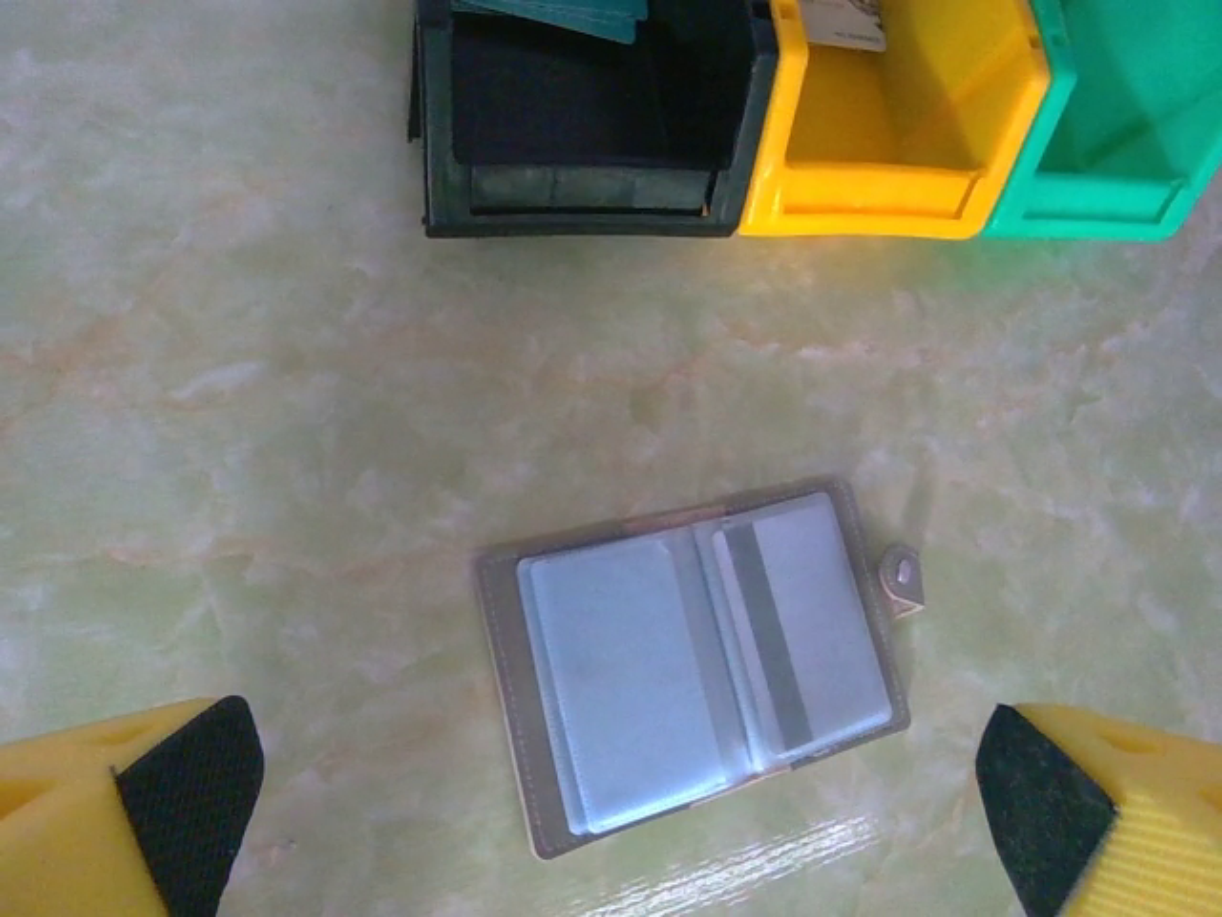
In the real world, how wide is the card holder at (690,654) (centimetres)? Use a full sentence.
To fit around the card holder at (690,654), the fingers should spread 10.2 cm.
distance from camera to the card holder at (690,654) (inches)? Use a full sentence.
Measured from the camera, the card holder at (690,654) is 10.8 in away.
